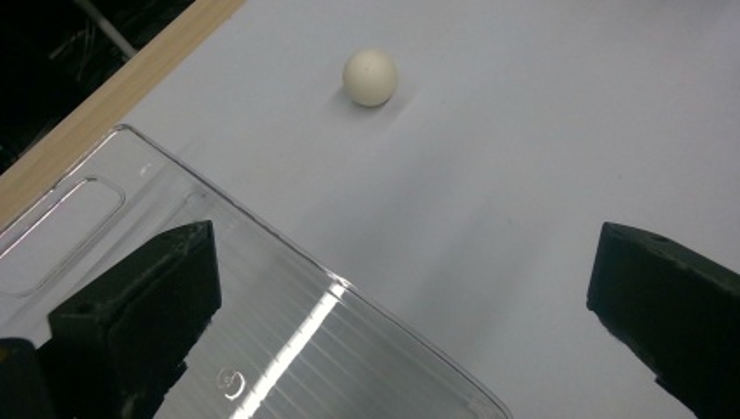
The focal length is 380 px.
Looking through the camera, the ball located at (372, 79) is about 0.266m away.
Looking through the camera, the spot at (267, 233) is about 0.266m away.
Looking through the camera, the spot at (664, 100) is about 0.252m away.
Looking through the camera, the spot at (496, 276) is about 0.225m away.
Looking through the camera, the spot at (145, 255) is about 0.073m away.
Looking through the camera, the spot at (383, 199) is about 0.261m away.
